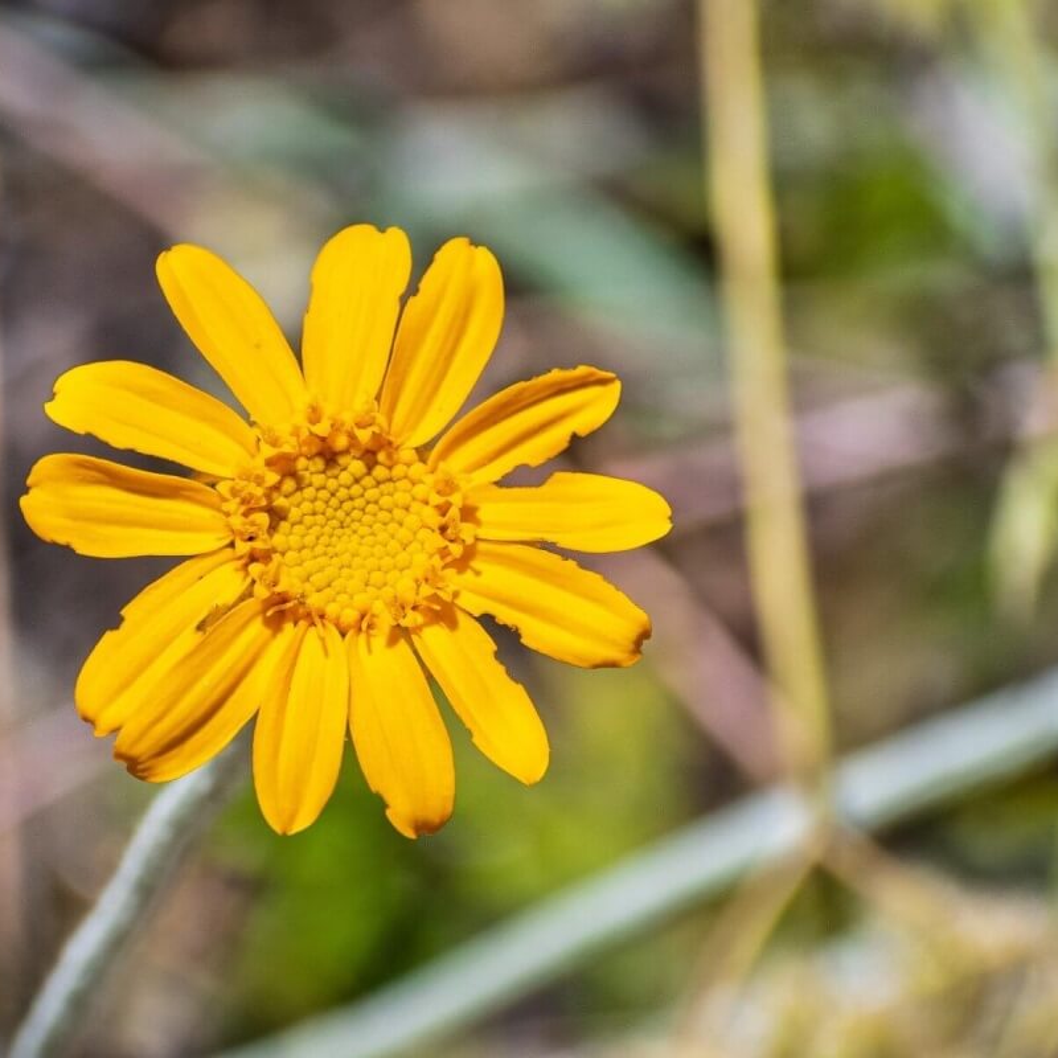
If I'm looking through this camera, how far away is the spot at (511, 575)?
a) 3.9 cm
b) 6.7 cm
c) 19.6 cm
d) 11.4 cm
d
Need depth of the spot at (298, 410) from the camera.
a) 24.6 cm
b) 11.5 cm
b
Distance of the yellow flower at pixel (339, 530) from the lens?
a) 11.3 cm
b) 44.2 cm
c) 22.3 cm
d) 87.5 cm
a
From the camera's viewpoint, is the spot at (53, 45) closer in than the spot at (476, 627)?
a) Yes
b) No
b
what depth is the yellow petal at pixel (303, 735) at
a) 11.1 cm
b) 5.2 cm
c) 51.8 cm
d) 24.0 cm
a
